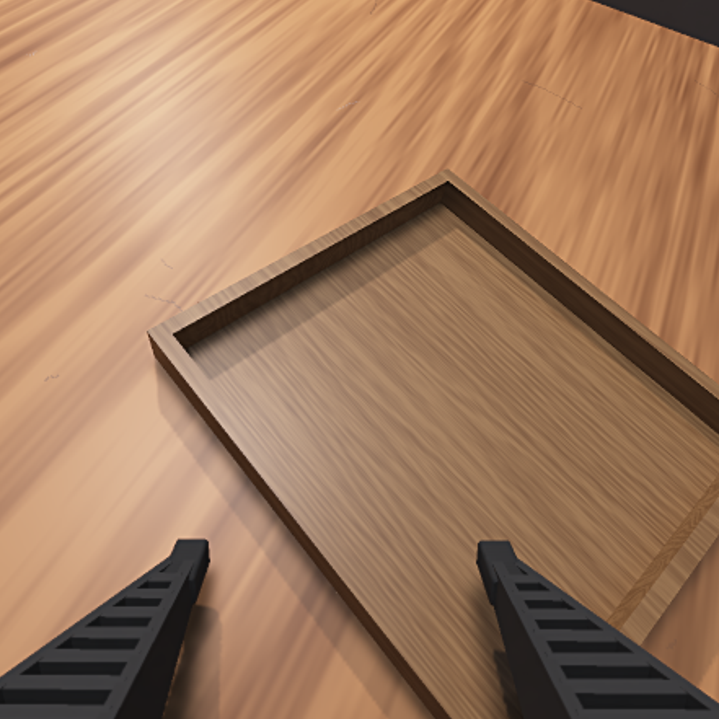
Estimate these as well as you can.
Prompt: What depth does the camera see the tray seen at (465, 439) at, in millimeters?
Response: 176 mm

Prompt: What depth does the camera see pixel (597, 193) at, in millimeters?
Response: 254 mm

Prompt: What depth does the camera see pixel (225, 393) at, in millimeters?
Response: 171 mm

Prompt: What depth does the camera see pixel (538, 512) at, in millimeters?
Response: 167 mm

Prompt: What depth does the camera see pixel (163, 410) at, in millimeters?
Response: 168 mm

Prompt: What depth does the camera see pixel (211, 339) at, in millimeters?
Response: 180 mm

